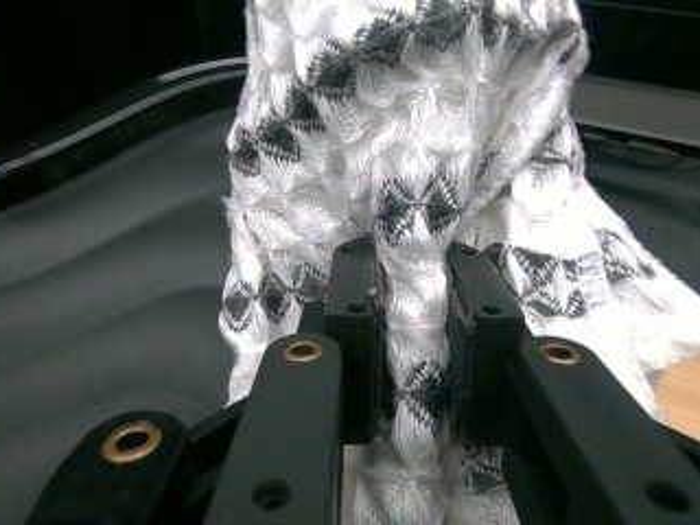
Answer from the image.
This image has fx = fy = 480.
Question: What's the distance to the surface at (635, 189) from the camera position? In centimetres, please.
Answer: Roughly 159.0 centimetres.

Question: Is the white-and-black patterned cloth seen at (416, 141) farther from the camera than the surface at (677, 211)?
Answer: No

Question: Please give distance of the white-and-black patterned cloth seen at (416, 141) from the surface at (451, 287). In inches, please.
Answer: About 1.1 inches.

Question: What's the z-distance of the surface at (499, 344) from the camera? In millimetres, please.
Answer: Its depth is about 76 millimetres.

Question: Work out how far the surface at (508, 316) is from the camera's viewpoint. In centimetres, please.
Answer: Its depth is about 7.6 centimetres.

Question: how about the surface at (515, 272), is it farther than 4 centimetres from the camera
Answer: Yes

